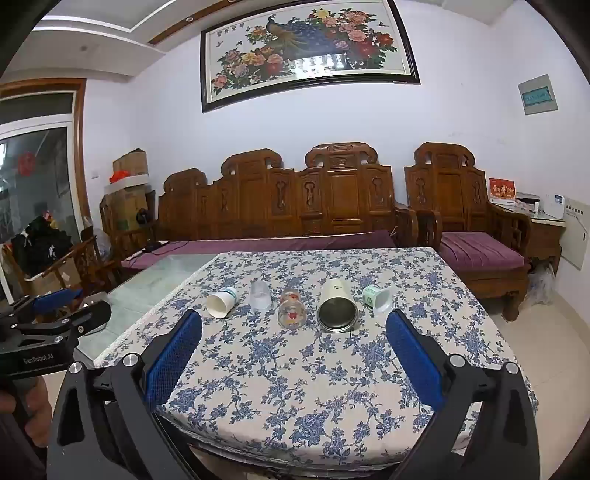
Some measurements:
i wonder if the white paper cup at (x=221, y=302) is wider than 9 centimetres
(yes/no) no
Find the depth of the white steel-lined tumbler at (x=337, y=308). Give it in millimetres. 499 millimetres
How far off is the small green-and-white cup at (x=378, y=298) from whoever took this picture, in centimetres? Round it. 52 centimetres
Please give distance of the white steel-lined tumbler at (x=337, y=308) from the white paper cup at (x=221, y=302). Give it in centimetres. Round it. 29 centimetres
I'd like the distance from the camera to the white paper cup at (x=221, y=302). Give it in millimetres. 559 millimetres
